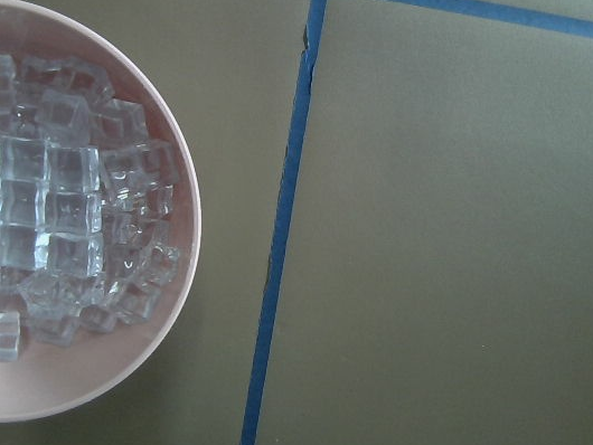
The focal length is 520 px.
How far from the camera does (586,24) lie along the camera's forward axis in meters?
0.341

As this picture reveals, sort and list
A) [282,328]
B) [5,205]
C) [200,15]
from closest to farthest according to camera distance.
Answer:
[5,205]
[200,15]
[282,328]

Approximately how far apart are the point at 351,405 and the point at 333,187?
0.153 m

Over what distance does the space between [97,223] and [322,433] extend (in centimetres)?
21.0

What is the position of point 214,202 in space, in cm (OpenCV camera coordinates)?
(-5.4, -1.3, 33.8)

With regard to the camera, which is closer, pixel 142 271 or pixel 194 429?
pixel 142 271

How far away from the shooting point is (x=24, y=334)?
29.6 cm

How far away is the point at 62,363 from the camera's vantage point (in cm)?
28.6

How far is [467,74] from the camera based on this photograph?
1.114 feet

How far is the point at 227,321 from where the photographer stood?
349mm

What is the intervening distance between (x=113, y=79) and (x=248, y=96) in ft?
0.288

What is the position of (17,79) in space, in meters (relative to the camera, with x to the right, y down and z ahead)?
(-0.153, -0.078, 0.279)

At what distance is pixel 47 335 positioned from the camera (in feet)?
0.973

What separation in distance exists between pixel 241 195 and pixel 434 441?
221mm

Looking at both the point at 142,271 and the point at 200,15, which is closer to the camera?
the point at 142,271

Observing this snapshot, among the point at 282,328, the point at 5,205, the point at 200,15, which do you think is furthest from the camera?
the point at 282,328

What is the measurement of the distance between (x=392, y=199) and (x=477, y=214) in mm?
59

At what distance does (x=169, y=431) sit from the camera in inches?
13.98

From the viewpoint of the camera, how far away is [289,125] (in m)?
0.336

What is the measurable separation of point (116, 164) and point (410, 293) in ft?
0.679

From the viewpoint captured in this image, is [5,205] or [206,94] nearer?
[5,205]

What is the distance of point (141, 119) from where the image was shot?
0.928 feet

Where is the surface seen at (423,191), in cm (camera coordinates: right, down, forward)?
(8.5, -2.1, 34.7)
